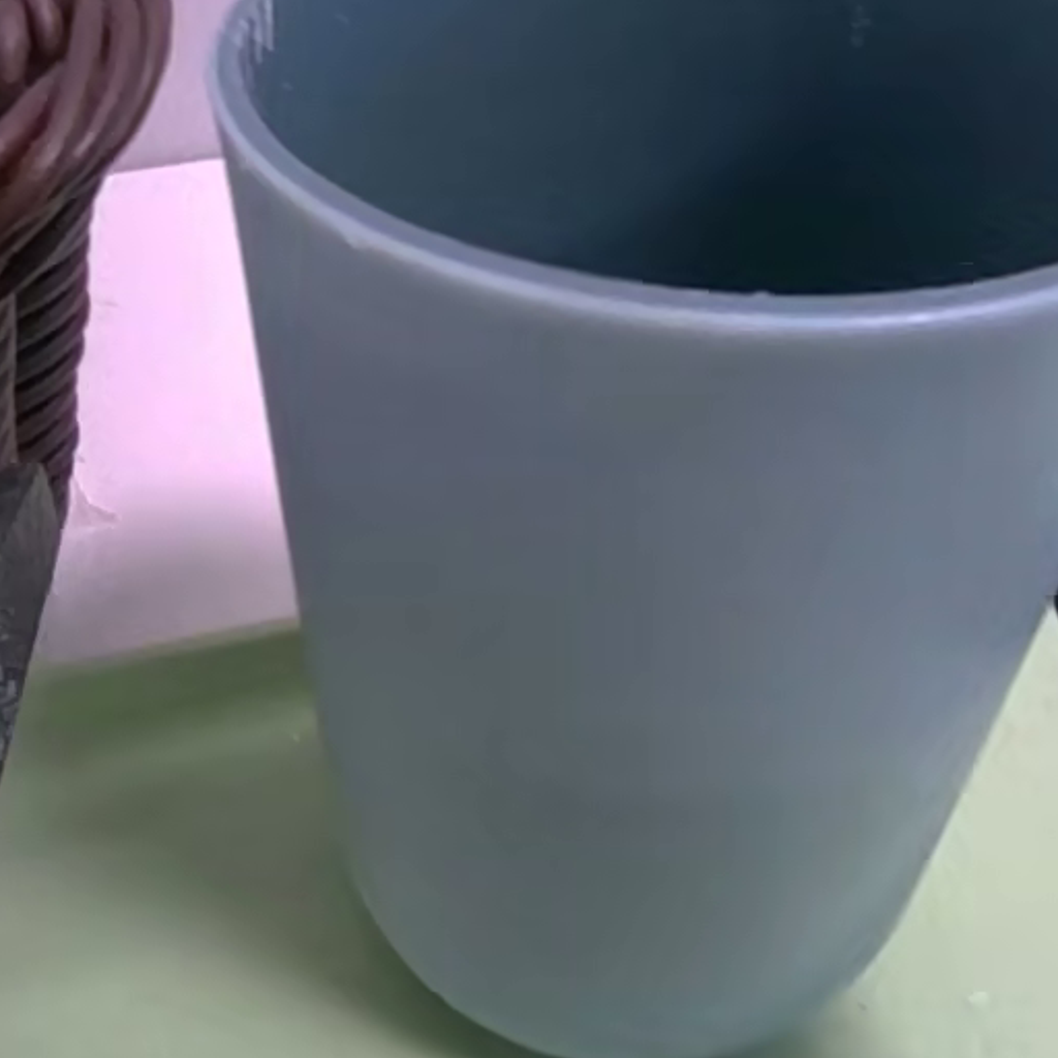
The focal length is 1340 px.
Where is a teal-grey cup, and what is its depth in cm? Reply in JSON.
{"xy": [742, 166], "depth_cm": 12.7}
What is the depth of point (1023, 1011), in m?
0.15
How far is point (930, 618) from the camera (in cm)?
9.1
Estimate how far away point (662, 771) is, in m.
0.10
